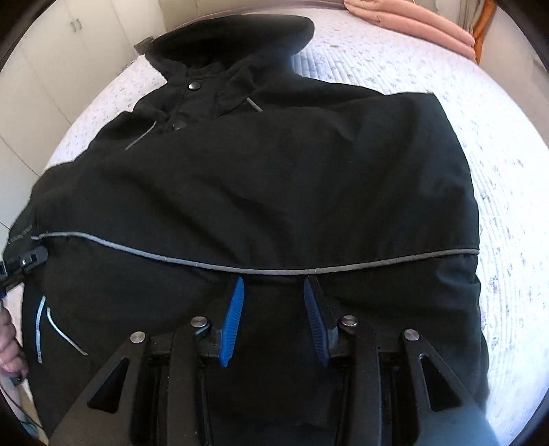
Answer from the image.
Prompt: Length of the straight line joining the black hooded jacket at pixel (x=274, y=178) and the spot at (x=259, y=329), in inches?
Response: 3.5 in

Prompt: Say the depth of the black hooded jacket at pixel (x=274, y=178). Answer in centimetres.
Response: 13.0 cm

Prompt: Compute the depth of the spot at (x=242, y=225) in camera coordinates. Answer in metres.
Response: 0.127 m

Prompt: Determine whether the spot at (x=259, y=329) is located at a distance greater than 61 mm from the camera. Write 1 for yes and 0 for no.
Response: 1

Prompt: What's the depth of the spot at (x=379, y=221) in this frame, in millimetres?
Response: 116 mm

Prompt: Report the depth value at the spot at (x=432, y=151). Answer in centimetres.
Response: 12.1 cm

